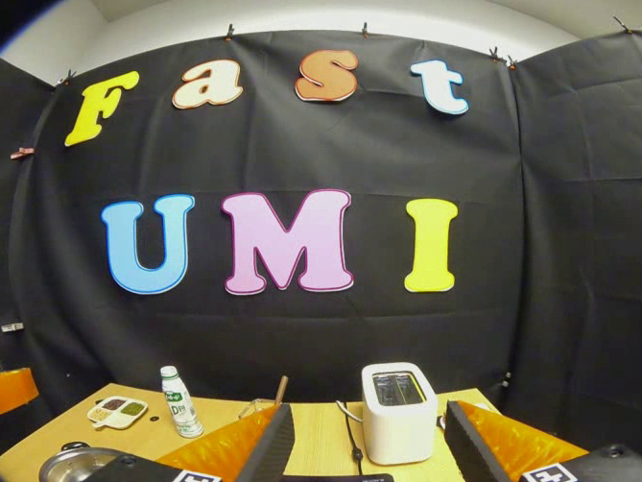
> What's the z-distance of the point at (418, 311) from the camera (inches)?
About 35.7 in
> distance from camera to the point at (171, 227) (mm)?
About 887 mm
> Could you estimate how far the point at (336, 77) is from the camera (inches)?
About 37.3 in
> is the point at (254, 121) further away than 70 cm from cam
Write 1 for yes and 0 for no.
1
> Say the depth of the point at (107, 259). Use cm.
About 85.0 cm
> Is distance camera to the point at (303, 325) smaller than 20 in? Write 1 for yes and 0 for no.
0
